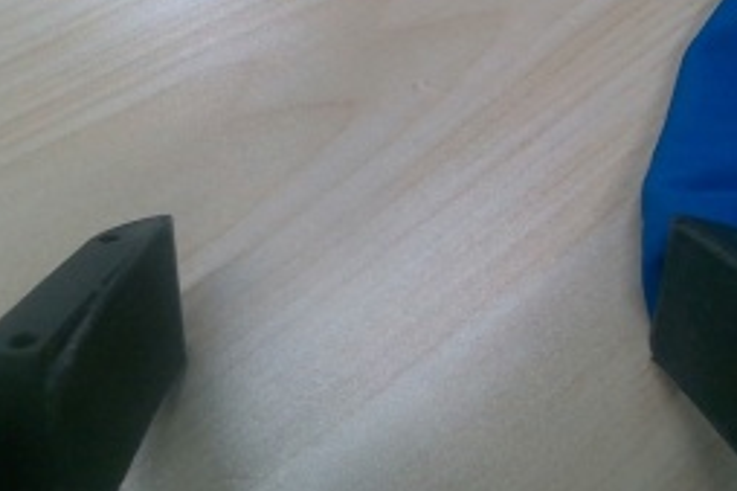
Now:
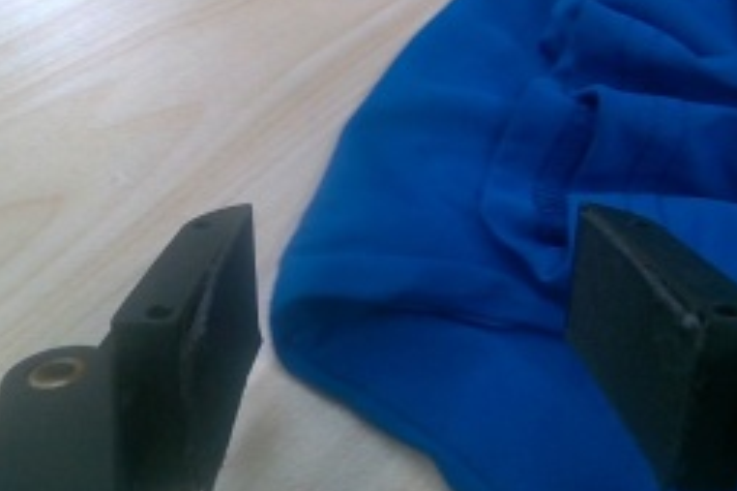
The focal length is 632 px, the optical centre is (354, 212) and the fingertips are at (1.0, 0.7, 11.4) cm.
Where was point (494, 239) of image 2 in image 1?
out of view
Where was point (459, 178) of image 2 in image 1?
out of view
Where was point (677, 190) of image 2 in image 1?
out of view
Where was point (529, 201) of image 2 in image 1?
out of view
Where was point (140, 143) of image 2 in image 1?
[440, 51]
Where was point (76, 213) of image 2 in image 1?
[374, 122]
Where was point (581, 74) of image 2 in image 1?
out of view
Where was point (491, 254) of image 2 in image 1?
out of view
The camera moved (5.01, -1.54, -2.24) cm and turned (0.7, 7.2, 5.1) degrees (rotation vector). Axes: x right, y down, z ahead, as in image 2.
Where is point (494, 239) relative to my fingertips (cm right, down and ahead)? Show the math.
In image 1: out of view, so can't triangulate
Depth ~ 13.3 cm
Right of the camera = (x - centre x) * depth / focal length = (494 - 354) * 13.3 / 632 = 2.9 cm
Down from the camera = (y - centre y) * depth / focal length = (239 - 212) * 13.3 / 632 = 0.6 cm
Offset = (right, down, depth) - fingertips = (2.9, 0.6, 13.3) - (1.0, 0.7, 11.4) = (1.9, -0.1, 1.9) cm
Would the fingertips close on that exact spot? no
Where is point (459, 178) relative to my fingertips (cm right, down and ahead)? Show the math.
In image 1: out of view, so can't triangulate
Depth ~ 14.8 cm
Right of the camera = (x - centre x) * depth / focal length = (459 - 354) * 14.8 / 632 = 2.5 cm
Down from the camera = (y - centre y) * depth / focal length = (178 - 212) * 14.8 / 632 = -0.8 cm
Offset = (right, down, depth) - fingertips = (2.5, -0.8, 14.8) - (1.0, 0.7, 11.4) = (1.5, -1.5, 3.4) cm
Would the fingertips close on that exact spot? no
